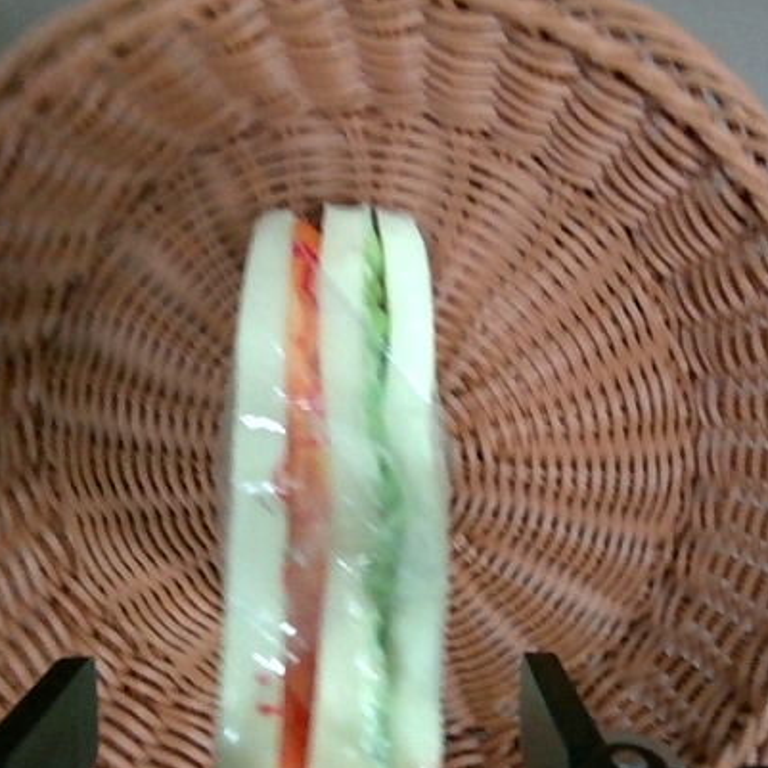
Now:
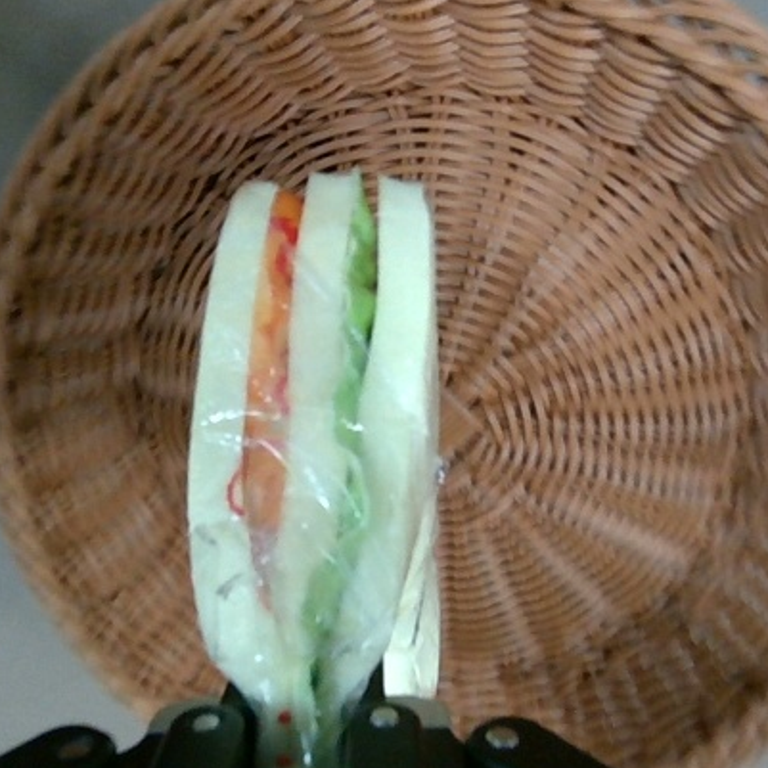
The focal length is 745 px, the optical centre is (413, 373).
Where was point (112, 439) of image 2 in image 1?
[5, 469]
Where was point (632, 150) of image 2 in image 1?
[591, 193]
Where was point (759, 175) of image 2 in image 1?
[722, 222]
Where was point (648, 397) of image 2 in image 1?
[596, 444]
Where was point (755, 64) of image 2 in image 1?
[724, 109]
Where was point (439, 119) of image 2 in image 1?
[397, 147]
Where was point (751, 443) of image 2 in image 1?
[693, 496]
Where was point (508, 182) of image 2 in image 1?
[466, 216]
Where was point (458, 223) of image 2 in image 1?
hidden
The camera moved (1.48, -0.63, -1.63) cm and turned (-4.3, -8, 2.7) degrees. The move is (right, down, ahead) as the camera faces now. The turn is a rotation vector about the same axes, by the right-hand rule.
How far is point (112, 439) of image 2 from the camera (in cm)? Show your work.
Same point in image 1: (5, 469)
Lens distortion: small
Without the rotation = (5, 469) rotated by (4.3, 8, -2.7) degrees = (137, 424)
Shift in x = 137 - 112 = 25 px
Pixels from centre = 137 - 413 = -276 px
Depth = (focal length * move right - pixels from centre * move ahead) / shift = (745 * 1.48 - (-276) * (-1.63)) / 25 = (1102.6 - 449.88) / 25 = 652.72 / 25 = 26.1 cm
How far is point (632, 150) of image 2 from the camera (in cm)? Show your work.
Same point in image 1: (591, 193)
Lens distortion: small
Without the rotation = (591, 193) rotated by (4.3, 8, -2.7) degrees = (700, 112)
Shift in x = 700 - 632 = 68 px
Pixels from centre = 700 - 413 = 287 px
Depth = (focal length * move right - pixels from centre * move ahead) / shift = (745 * 1.48 - 287 * (-1.63)) / 68 = (1102.6 - (-467.81)) / 68 = 1570.41 / 68 = 23.1 cm
